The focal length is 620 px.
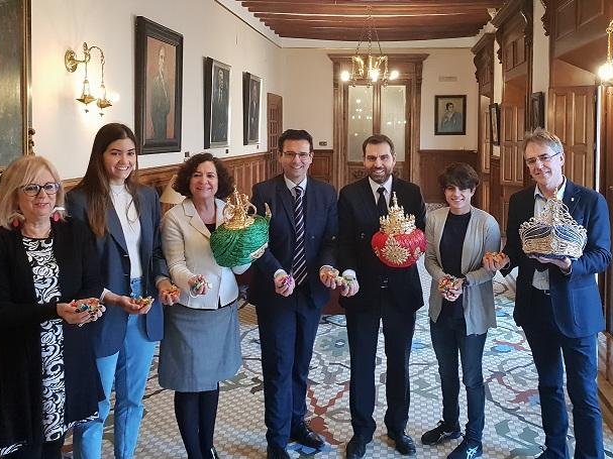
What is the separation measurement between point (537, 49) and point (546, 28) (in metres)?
0.69

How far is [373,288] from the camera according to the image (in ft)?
10.8

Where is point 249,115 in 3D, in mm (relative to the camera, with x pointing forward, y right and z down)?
(11634, -1052, -2126)

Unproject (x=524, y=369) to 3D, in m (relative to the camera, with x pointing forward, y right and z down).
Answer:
(4.87, 1.72, 1.10)

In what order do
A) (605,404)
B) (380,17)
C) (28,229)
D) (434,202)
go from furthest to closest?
(434,202), (380,17), (605,404), (28,229)

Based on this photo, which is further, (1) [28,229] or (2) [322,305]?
(2) [322,305]

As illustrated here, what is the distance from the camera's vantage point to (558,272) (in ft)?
9.56

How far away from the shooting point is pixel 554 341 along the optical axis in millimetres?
3078

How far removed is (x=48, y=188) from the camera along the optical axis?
2.46m

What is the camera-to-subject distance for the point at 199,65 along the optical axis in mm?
8737

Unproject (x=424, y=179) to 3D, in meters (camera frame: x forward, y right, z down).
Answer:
(15.57, 2.97, -1.27)

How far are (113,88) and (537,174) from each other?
14.7 feet

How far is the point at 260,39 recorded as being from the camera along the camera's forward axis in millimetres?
12593

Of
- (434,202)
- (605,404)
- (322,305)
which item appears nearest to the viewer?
(322,305)

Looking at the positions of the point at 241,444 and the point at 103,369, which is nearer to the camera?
the point at 103,369

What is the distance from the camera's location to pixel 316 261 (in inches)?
129

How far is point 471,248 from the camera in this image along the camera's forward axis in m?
3.22

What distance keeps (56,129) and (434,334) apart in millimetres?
3427

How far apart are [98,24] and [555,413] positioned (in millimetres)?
4975

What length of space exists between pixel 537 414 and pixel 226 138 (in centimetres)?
732

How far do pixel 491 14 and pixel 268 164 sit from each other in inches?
212

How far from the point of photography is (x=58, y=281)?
2.47 m

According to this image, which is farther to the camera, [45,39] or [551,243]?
[45,39]
